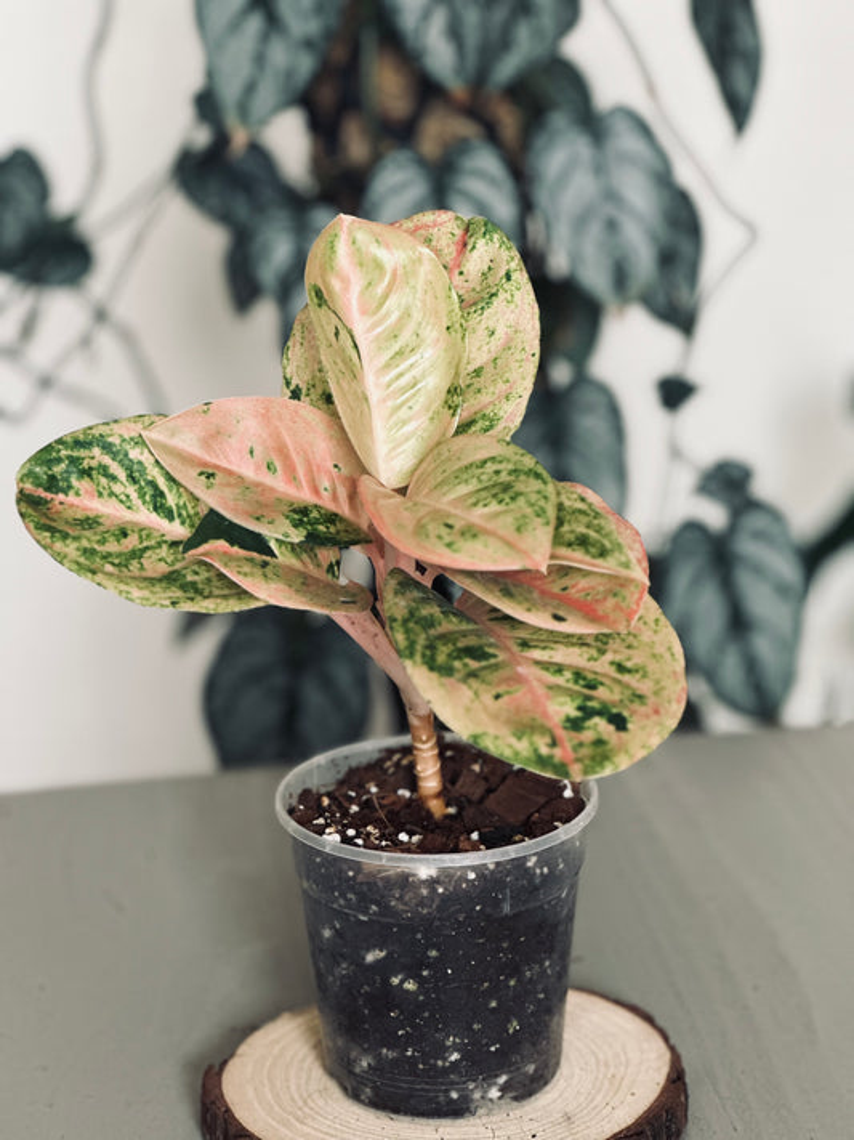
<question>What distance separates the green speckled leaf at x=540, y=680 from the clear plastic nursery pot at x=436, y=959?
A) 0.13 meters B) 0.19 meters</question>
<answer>A)</answer>
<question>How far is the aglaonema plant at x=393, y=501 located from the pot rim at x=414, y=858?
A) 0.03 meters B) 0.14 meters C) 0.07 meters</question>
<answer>B)</answer>
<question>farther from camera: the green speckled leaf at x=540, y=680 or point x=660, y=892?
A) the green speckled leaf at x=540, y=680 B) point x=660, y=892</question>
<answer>B)</answer>
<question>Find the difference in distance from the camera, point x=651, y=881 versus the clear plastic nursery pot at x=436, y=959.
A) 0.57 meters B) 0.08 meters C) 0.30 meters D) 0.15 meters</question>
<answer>C)</answer>
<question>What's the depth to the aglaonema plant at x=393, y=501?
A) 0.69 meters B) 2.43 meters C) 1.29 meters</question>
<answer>A)</answer>
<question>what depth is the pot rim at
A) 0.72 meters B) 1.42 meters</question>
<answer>A)</answer>
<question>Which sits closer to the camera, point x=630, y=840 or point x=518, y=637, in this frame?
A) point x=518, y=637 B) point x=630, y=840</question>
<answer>A)</answer>
